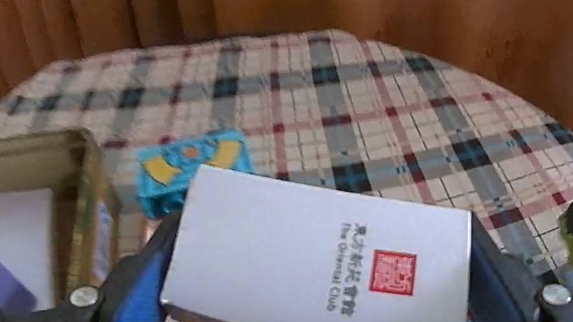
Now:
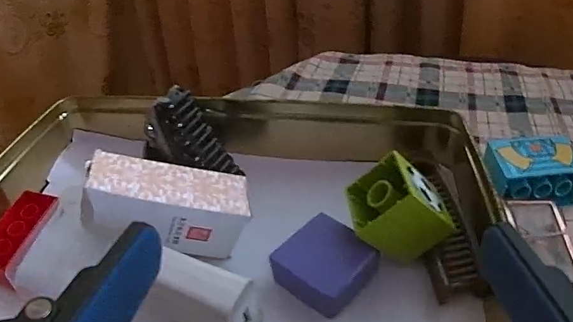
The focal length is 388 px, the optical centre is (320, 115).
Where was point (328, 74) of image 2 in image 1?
[47, 89]
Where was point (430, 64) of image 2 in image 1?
[146, 57]
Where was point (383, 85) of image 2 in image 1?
[90, 93]
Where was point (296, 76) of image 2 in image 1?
[20, 98]
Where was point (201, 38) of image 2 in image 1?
[3, 52]
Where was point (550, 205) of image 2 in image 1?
hidden
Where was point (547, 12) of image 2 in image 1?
out of view
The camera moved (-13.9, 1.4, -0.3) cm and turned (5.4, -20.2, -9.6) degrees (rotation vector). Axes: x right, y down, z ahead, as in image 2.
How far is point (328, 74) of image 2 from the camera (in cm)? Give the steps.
Match in image 1: (47, 89)
Lens distortion: too large to triangulate
Estimated depth ≈ 36.9 cm
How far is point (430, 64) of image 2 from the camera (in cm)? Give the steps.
Match in image 1: (146, 57)
Lens distortion: too large to triangulate
Estimated depth ≈ 37.5 cm
